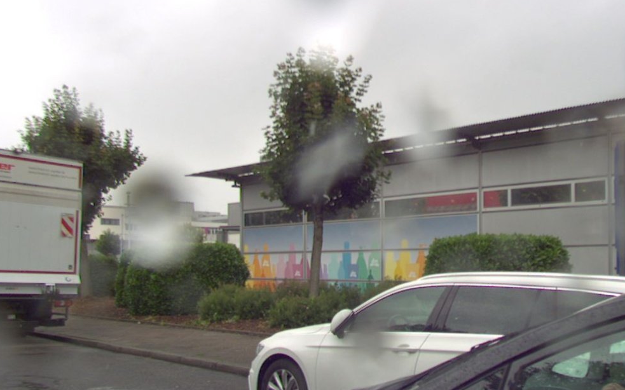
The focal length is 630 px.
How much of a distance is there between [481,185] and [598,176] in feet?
11.1

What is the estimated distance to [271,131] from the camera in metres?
15.1

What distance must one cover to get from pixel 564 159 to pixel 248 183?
13.3 m

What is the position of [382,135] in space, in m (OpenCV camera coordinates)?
(1.75, -1.41, 15.67)

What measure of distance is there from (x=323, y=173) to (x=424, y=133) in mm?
4372

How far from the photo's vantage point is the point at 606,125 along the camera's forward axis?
1531cm

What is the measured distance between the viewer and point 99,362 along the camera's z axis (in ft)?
34.4

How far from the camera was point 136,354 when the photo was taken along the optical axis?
11433 millimetres

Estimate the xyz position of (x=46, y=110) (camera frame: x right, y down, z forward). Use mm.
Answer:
(-8853, -2694, 22500)

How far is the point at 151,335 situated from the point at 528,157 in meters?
10.6

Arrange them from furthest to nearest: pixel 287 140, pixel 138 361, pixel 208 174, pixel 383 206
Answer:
pixel 208 174
pixel 383 206
pixel 287 140
pixel 138 361

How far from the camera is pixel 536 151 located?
16.7 m

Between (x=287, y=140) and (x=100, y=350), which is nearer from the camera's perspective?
(x=100, y=350)

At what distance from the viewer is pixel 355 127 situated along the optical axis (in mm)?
15283

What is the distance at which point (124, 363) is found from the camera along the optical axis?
34.8 feet

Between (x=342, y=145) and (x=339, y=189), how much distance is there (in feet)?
3.61

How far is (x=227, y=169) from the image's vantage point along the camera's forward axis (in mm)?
24620

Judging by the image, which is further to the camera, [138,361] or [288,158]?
[288,158]

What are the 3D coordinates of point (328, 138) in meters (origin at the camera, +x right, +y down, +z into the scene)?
(0.37, -1.15, 13.59)

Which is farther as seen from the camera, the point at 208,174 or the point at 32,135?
the point at 208,174

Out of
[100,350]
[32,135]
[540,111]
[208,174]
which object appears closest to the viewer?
[100,350]

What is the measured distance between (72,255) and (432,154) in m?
10.6

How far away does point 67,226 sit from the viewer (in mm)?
13516
